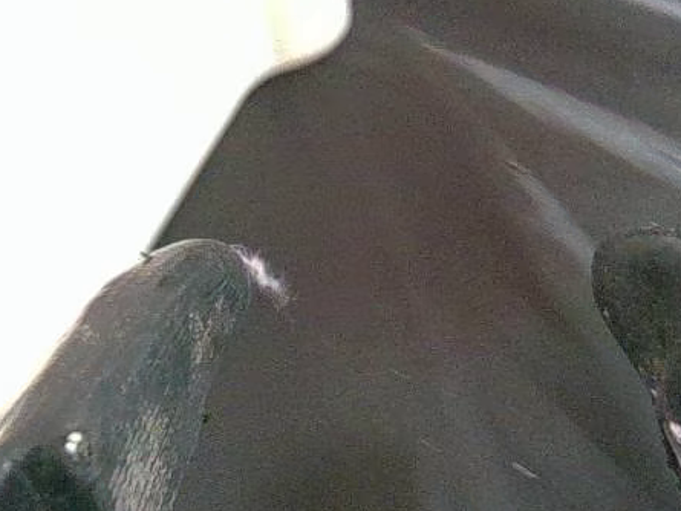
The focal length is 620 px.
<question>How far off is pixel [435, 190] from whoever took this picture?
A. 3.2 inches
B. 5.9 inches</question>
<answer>B</answer>
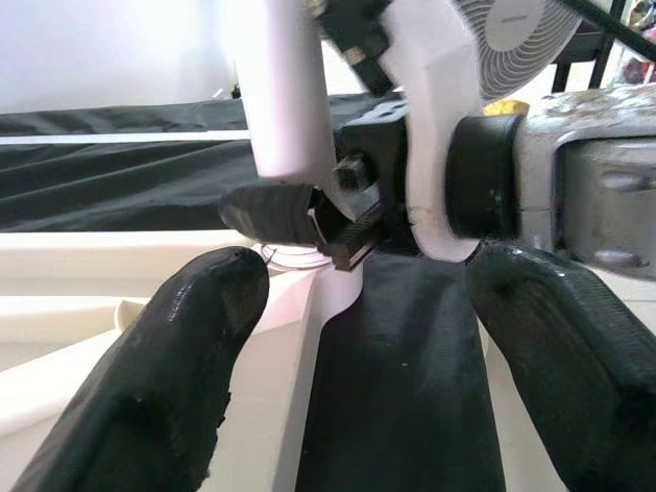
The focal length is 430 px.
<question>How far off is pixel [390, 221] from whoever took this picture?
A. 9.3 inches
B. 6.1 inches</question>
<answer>B</answer>
